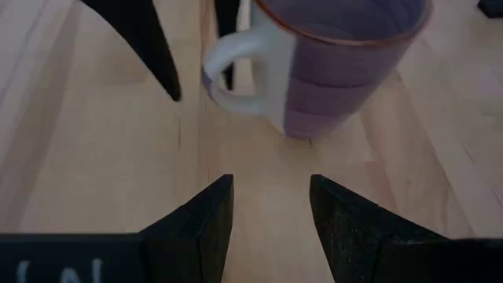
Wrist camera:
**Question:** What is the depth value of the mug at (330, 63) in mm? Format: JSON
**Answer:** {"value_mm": 112}

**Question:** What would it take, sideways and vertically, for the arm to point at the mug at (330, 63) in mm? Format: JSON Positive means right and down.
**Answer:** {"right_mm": 24, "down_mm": -51}

